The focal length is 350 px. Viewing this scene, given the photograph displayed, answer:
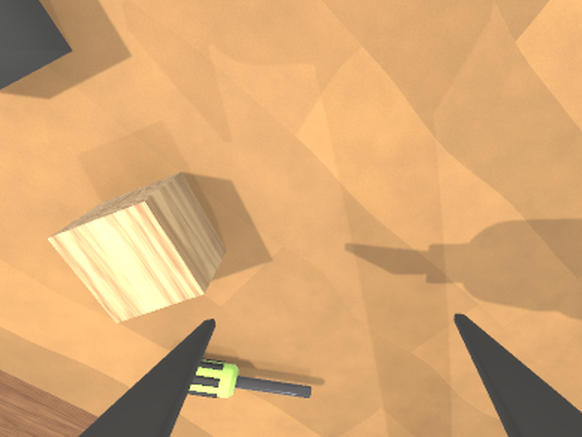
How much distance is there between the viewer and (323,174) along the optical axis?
0.193 m

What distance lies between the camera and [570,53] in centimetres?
15.4

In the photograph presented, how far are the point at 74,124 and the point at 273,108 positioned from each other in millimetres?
103

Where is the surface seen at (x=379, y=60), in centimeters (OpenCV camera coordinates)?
(4.4, -7.7, 16.6)

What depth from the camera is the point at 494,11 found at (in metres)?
0.151

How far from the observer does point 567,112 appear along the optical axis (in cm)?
16.5

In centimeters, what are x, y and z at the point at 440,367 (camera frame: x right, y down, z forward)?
(11.1, 10.8, 24.6)

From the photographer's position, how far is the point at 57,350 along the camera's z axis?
267 mm

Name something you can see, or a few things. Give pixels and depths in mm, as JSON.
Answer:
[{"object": "block", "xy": [142, 249], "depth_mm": 173}, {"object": "screwdriver", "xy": [226, 377], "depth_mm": 242}]

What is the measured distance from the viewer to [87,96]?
0.189 metres

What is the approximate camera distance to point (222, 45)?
6.75 inches

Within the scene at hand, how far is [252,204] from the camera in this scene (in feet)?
0.672
